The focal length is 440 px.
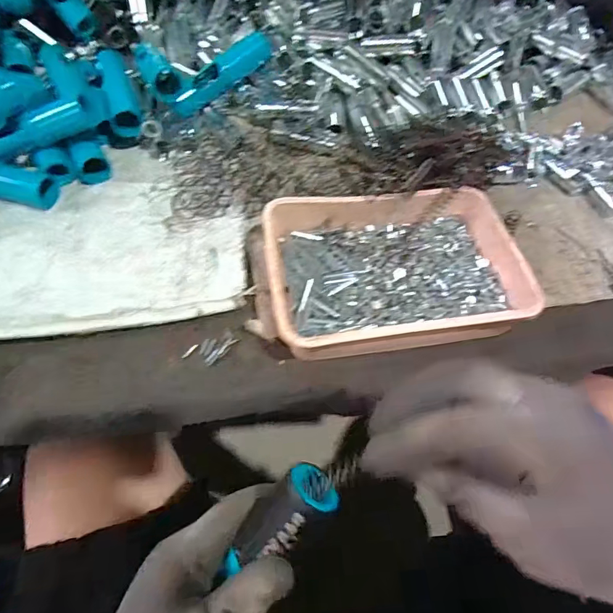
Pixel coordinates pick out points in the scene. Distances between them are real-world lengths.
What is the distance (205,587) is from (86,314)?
206mm

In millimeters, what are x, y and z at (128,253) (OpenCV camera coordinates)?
(-154, -46, 379)

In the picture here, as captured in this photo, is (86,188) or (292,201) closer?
(292,201)

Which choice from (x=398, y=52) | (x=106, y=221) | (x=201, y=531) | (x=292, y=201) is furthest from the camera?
(x=398, y=52)

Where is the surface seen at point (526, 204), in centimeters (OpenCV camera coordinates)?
(22.5, -10.5, 44.8)

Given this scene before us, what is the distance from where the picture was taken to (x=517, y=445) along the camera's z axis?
16.9cm

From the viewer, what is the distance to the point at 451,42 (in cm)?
57.4

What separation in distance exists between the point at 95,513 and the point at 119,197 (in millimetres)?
280

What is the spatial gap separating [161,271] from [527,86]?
0.509 meters

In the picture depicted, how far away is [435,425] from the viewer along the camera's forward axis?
182 millimetres

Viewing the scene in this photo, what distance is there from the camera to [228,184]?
41.8 cm

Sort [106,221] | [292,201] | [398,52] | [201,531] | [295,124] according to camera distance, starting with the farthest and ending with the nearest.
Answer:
[398,52] → [295,124] → [106,221] → [292,201] → [201,531]

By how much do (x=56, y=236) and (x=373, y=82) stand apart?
0.390 m

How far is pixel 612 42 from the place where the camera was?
603 mm

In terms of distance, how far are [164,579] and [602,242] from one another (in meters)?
0.459

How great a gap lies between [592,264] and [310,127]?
30.8cm

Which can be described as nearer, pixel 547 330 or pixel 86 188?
pixel 86 188

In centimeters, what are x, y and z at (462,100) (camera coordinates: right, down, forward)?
(18.7, -24.6, 52.4)

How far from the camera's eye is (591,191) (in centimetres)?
45.2

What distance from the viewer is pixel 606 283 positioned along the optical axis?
39.0 cm

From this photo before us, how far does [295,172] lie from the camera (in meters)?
0.440

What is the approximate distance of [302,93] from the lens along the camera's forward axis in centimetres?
48.2

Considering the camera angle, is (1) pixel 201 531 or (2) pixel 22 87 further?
(2) pixel 22 87
